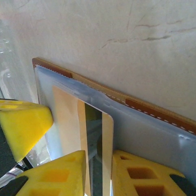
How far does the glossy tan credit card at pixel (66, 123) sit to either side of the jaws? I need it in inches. left: 0.9 inches
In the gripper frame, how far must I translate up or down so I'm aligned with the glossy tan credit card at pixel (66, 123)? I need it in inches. up: 0.2 inches
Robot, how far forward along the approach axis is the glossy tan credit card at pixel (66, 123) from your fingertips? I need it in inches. 1.1 inches
